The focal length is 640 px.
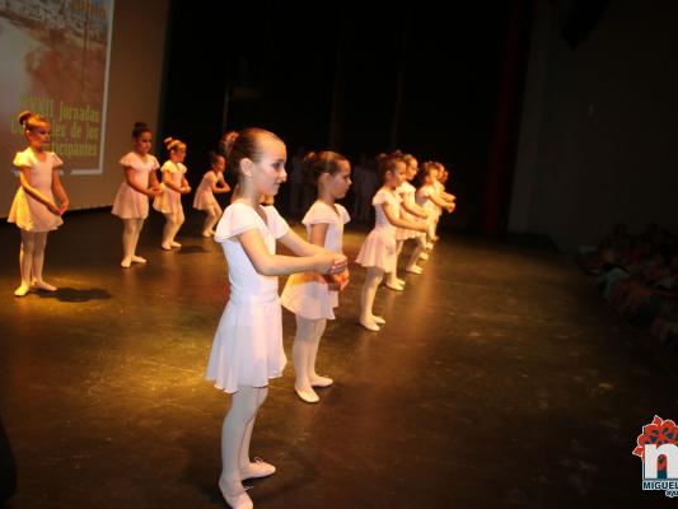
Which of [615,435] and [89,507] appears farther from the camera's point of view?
[615,435]

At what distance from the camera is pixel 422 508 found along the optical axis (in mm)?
2386

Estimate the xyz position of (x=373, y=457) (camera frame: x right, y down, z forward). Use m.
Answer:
(0.15, 0.87, 2.75)

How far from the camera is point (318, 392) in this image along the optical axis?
3.43 meters

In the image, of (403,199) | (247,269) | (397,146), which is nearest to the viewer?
(247,269)

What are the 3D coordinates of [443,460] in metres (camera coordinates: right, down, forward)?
(0.45, 0.89, 2.78)

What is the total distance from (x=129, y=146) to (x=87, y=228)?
2.59 meters

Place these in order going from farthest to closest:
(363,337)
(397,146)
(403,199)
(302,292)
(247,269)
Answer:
(397,146) > (403,199) > (363,337) > (302,292) > (247,269)

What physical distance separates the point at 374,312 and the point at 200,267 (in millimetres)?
2045

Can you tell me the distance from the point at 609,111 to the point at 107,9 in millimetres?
8769

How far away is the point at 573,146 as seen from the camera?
1257 cm

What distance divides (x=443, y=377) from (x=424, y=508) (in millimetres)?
1526

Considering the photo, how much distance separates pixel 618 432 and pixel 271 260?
88.7 inches

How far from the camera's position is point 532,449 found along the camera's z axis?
2960 millimetres

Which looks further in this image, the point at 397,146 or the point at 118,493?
the point at 397,146

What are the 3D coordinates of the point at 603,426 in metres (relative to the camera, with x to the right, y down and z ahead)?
(1.38, 0.90, 3.32)

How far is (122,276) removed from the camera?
18.7 ft

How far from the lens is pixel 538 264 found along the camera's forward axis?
29.5 ft

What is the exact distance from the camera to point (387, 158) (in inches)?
189

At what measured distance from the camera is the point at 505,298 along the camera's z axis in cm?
635

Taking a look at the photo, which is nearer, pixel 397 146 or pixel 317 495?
pixel 317 495

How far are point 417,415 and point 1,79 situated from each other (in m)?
6.61

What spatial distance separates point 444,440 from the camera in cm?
298
